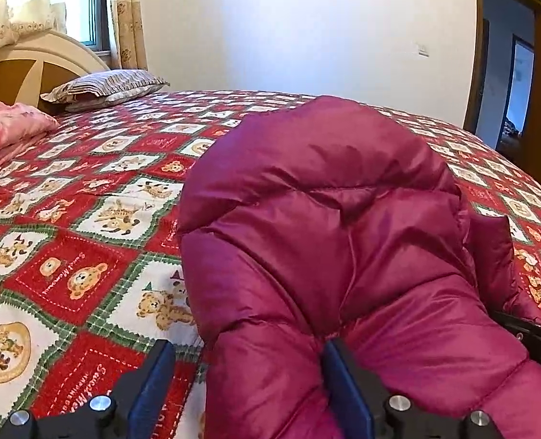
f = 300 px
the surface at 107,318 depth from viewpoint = 16.4 cm.
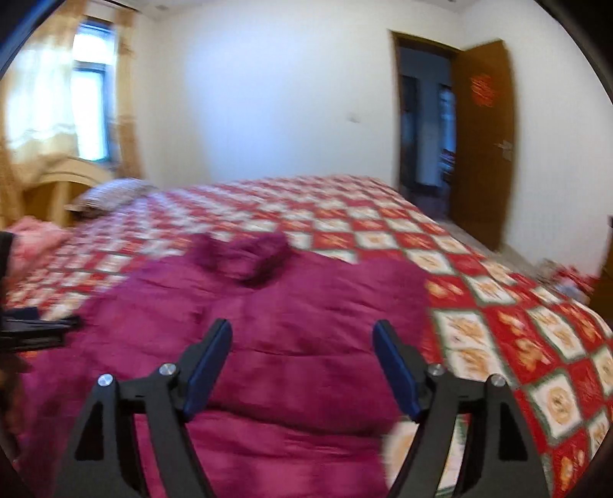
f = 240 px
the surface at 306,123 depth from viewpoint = 187.0 cm.
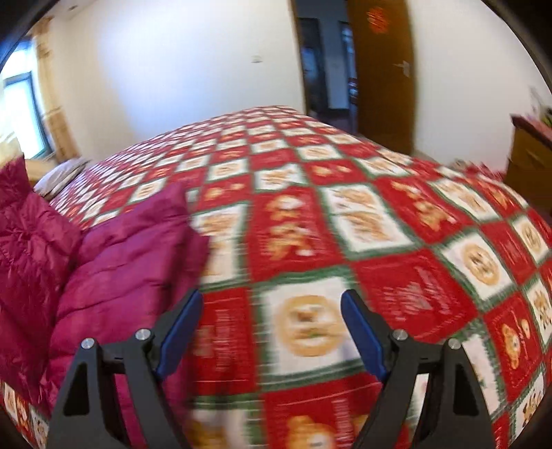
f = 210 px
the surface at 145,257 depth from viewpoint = 17.4 cm.
